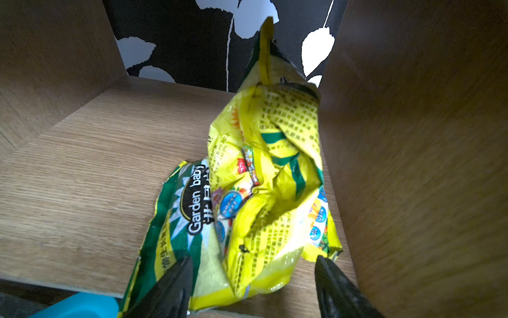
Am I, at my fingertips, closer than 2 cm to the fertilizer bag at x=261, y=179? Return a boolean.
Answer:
false
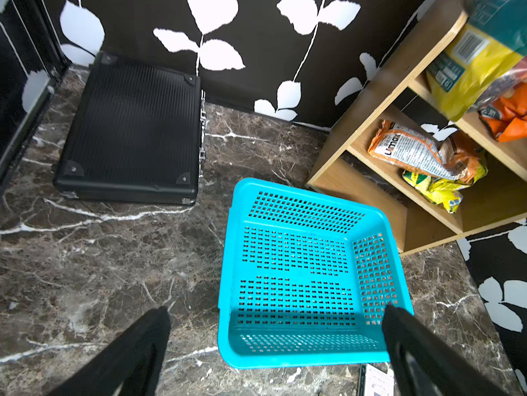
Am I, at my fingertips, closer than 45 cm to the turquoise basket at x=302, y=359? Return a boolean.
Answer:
true
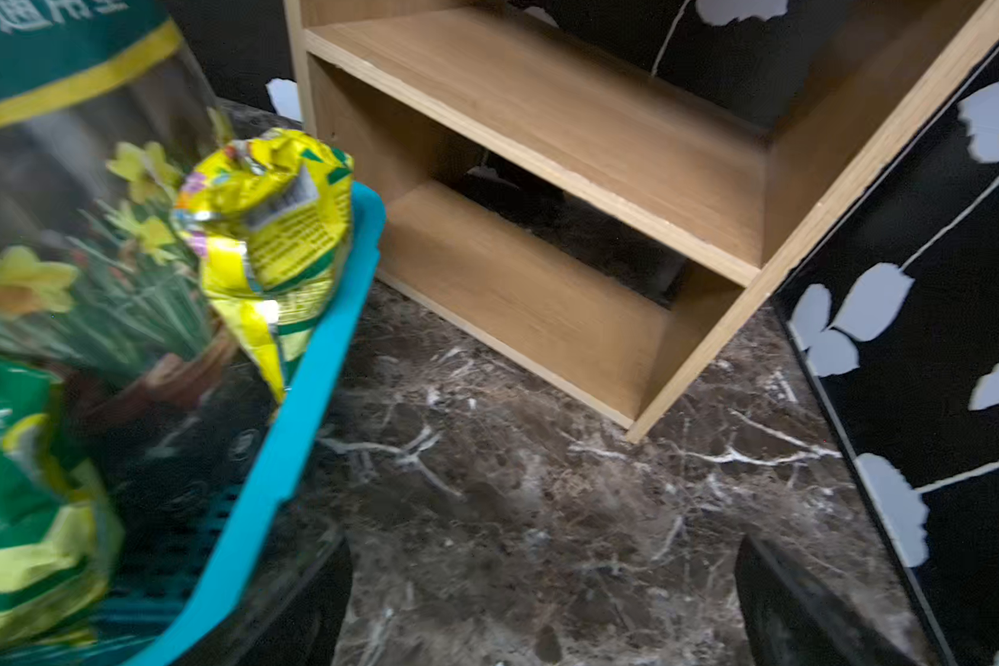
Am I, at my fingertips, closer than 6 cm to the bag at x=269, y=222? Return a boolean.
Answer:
false
